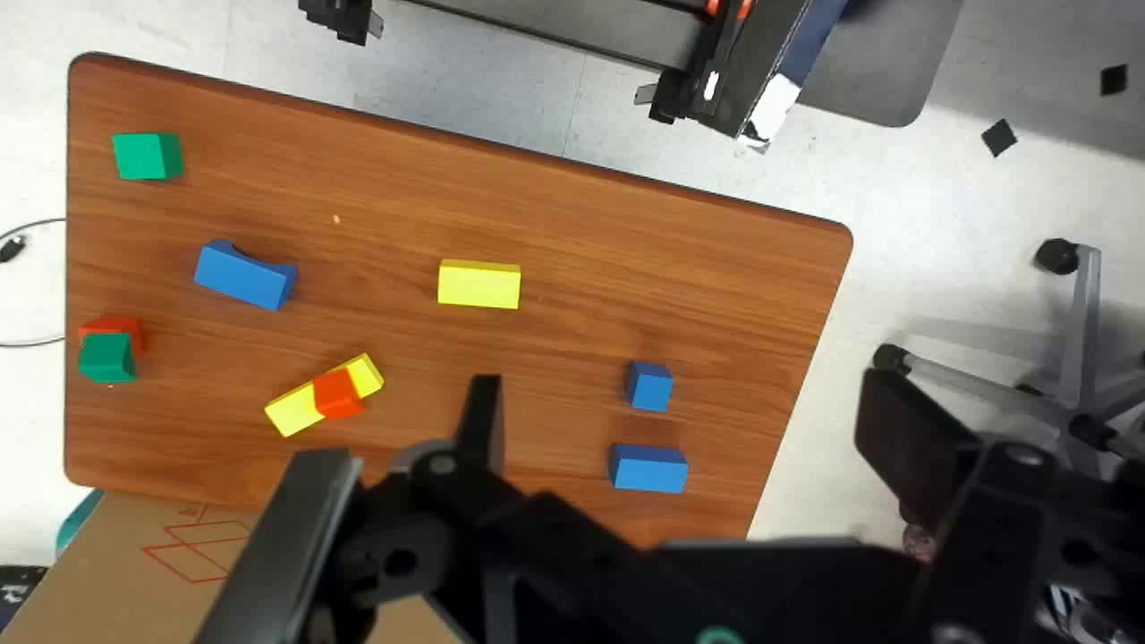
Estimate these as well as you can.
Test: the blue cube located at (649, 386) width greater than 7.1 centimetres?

No.

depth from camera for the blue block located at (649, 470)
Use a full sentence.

The blue block located at (649, 470) appears at a camera distance of 539 millimetres.

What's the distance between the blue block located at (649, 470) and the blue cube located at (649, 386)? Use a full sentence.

A straight line from the blue block located at (649, 470) to the blue cube located at (649, 386) would be 74 millimetres long.

